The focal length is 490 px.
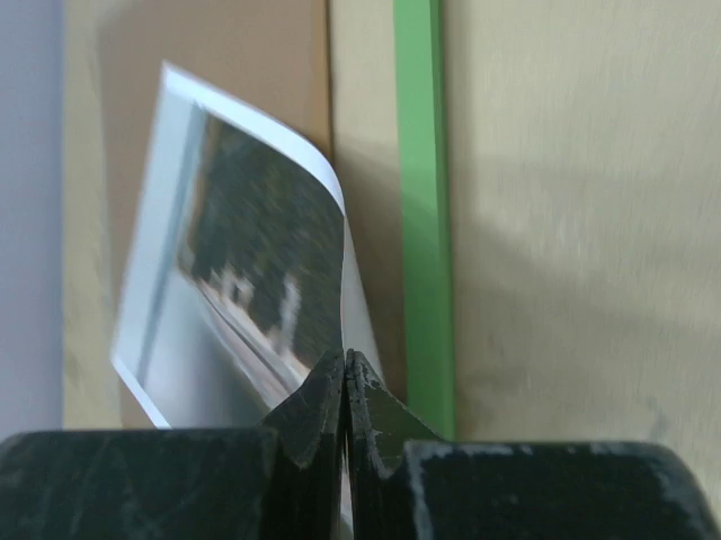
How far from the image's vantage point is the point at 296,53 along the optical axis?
11.85 inches

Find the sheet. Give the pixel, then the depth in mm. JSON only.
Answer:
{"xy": [248, 259], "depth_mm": 332}

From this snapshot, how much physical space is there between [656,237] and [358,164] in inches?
5.98

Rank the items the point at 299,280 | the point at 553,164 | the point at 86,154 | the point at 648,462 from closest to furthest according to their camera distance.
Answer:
the point at 648,462 < the point at 553,164 < the point at 299,280 < the point at 86,154

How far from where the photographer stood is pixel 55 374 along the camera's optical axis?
2.027 feet

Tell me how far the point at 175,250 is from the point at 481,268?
0.27 m

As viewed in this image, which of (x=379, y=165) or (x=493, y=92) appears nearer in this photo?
(x=493, y=92)

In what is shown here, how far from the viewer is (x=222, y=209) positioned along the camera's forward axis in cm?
35.0

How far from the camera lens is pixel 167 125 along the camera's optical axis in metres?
0.40

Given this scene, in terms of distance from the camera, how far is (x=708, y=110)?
0.17 meters

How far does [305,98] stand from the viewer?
0.971 feet

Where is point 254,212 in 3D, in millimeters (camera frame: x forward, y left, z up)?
(325, 71, 39)

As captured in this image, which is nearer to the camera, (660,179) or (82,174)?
(660,179)

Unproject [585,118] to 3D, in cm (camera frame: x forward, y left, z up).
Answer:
(20.0, -9.1, 6.1)

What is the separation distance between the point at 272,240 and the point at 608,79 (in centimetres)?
20.4

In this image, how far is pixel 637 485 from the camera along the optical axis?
1.26 inches

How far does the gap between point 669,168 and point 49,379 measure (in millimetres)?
695

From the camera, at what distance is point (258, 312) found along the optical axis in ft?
1.07
